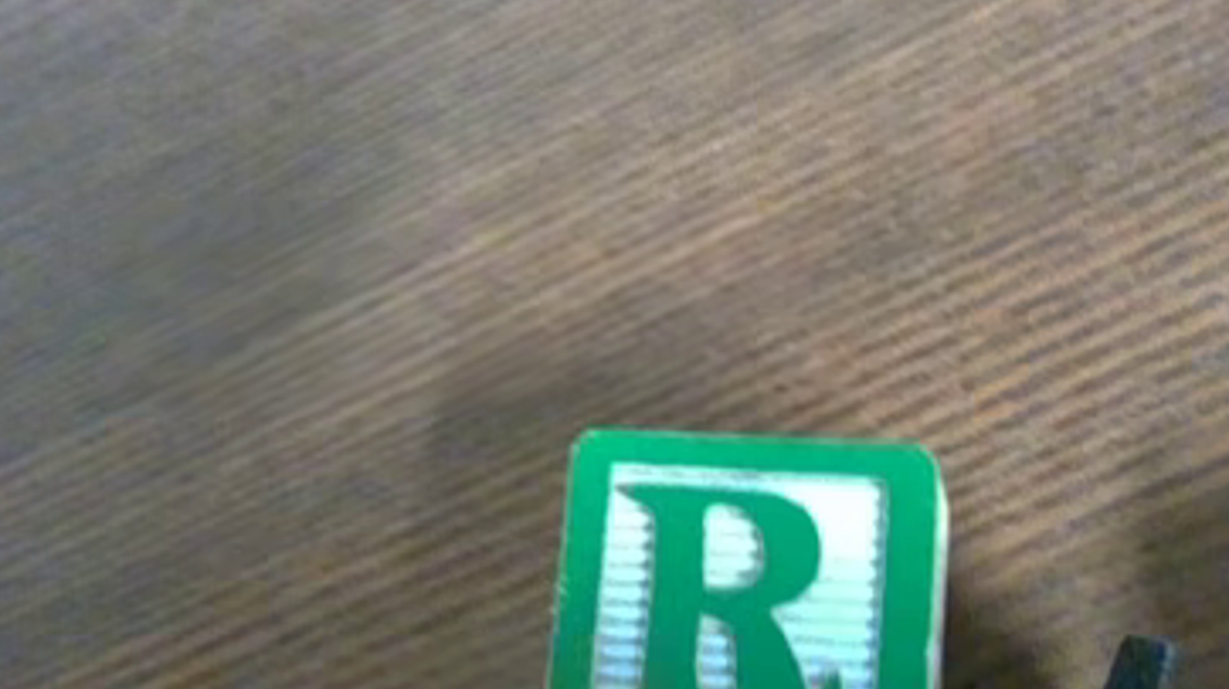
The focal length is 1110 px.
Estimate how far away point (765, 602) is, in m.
0.091
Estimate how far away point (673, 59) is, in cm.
13.5
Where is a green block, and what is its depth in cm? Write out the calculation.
Location: (751, 548)
Edges: (557, 627), (940, 646)
Apparent span = sqrt((940 - 557)^2 + (646 - 627)^2) = 383 px
Physical span: about 3.2 cm
Distance = focal length * physical span / apparent span = 1110 * 3.2 / 383 = 9.3 cm
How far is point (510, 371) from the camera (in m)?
0.130
